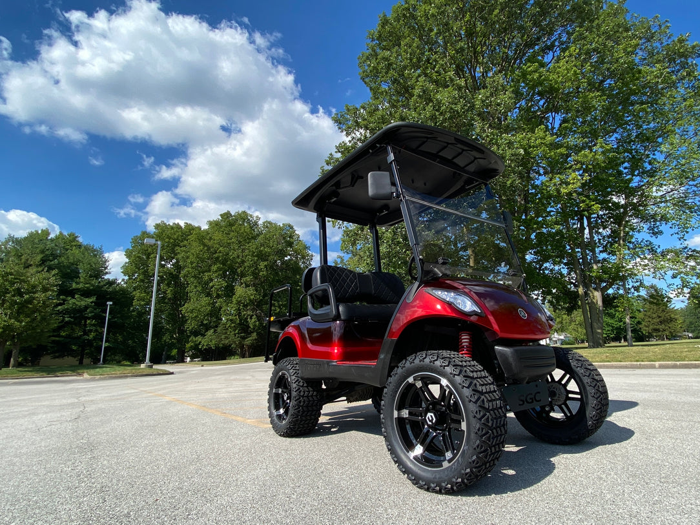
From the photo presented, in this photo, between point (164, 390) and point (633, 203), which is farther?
point (633, 203)

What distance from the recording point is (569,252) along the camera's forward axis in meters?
18.1

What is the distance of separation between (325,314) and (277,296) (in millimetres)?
43154

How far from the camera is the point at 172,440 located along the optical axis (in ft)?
12.8

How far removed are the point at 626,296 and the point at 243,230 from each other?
38.4 m

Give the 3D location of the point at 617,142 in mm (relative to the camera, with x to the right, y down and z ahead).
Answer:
(12910, -5780, 17551)

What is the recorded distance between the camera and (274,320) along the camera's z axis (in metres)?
4.82

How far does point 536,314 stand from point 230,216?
5099 centimetres

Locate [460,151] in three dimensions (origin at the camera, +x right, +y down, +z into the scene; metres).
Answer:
(1.00, -1.00, 3.42)

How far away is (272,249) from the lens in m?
45.1

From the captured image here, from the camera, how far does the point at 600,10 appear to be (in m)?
17.8

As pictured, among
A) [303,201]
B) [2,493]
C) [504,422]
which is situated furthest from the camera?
[303,201]

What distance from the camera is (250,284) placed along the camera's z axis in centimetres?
4420

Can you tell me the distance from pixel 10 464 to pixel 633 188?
21.7 meters

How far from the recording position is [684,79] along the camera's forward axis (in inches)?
713

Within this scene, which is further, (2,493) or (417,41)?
(417,41)

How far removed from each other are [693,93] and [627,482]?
24.1 metres

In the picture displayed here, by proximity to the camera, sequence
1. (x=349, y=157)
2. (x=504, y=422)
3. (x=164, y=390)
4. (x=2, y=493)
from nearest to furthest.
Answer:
(x=504, y=422)
(x=2, y=493)
(x=349, y=157)
(x=164, y=390)

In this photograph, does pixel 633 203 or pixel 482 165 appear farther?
pixel 633 203

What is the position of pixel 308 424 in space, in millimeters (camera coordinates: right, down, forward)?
(-375, 1559, 3807)

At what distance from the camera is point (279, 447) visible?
3.45m

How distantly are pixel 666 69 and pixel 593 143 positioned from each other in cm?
543

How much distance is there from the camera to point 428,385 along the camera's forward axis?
2.51m
